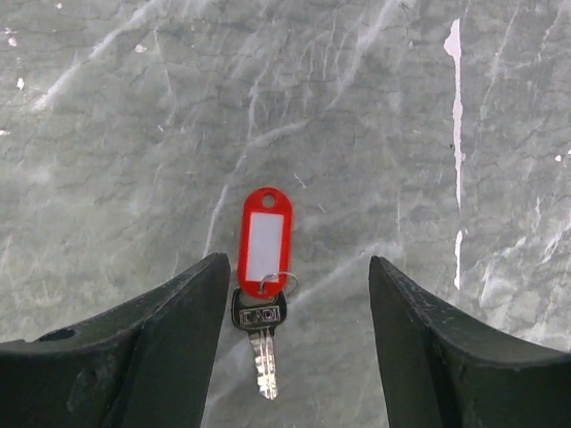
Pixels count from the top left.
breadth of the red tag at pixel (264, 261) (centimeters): 2
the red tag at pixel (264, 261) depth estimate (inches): 7
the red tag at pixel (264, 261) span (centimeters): 5
